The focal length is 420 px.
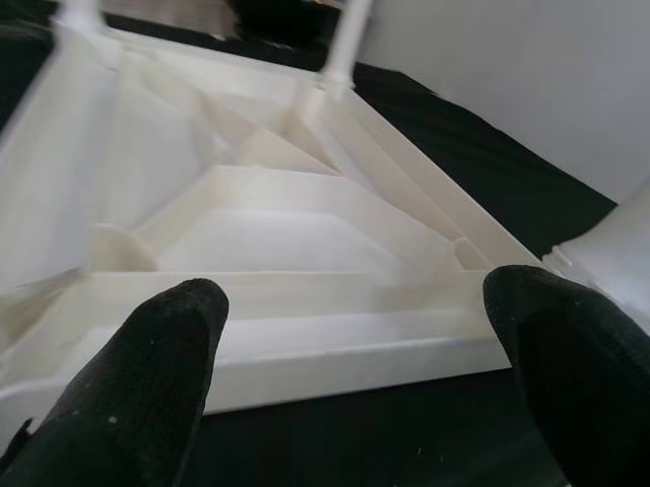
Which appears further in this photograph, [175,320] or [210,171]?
[210,171]

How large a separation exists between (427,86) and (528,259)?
0.730 metres

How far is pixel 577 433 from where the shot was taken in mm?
68

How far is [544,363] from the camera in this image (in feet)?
0.248

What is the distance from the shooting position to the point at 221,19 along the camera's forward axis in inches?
35.35

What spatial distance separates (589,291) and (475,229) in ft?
0.589

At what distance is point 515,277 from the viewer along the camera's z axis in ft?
0.306

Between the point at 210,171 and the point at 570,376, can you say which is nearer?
the point at 570,376

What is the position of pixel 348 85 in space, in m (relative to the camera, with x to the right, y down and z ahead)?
(0.022, -0.173, 0.456)

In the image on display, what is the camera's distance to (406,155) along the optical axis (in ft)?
1.051

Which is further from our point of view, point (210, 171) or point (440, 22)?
point (440, 22)

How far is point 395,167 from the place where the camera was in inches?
12.87

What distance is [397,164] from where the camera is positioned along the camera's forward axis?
0.326m

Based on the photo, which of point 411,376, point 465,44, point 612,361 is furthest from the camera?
point 465,44

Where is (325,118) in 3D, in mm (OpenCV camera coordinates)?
(-3, -133, 440)

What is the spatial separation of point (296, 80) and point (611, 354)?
1.428ft

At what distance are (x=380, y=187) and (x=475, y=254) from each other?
11.6 cm

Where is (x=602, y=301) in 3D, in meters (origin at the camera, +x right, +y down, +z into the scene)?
(0.048, 0.010, 0.072)

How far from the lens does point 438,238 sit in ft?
0.845

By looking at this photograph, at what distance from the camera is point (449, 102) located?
2.679 feet

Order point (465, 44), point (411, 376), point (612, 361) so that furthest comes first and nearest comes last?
point (465, 44) → point (411, 376) → point (612, 361)

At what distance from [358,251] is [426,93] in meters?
0.647
